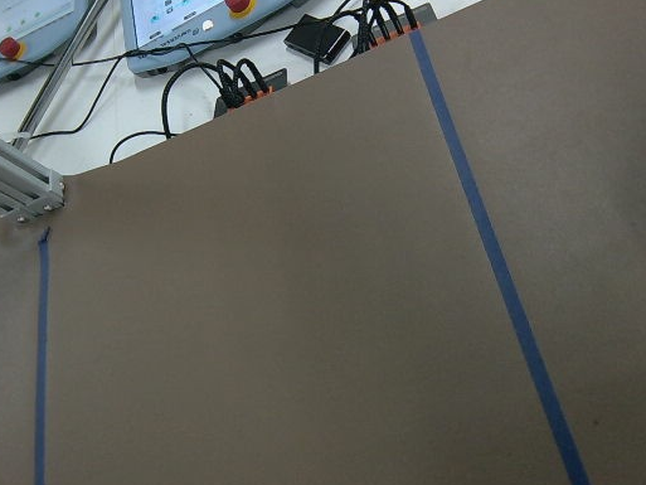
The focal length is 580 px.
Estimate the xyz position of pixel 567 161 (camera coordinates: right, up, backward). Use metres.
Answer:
(0.173, 0.057, -0.411)

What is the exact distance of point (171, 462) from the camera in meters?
0.439

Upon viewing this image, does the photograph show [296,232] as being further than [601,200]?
Yes

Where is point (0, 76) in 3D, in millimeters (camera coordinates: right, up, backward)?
(-475, 245, -854)

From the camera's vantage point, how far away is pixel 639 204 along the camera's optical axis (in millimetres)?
382

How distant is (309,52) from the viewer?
0.668m

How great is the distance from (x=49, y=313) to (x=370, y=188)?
0.319m

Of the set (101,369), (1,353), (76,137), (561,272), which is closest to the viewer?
(561,272)

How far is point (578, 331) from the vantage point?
0.368 metres

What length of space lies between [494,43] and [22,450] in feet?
1.695

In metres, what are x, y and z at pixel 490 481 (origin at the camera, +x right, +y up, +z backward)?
(0.101, -0.145, -0.355)

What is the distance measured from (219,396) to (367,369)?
118 mm

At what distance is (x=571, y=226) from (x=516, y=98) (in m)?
0.112

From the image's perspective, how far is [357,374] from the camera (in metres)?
0.411

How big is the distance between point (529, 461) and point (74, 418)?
355 millimetres

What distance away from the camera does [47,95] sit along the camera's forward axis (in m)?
0.794

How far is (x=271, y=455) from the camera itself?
1.355 ft

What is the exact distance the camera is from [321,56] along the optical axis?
2.148ft

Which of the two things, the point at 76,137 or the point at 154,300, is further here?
the point at 76,137

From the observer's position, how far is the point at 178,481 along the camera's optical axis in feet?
1.415

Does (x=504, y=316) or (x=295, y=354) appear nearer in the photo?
(x=504, y=316)

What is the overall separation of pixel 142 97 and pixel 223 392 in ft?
1.524

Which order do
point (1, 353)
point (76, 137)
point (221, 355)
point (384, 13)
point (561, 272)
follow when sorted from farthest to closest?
1. point (76, 137)
2. point (384, 13)
3. point (1, 353)
4. point (221, 355)
5. point (561, 272)
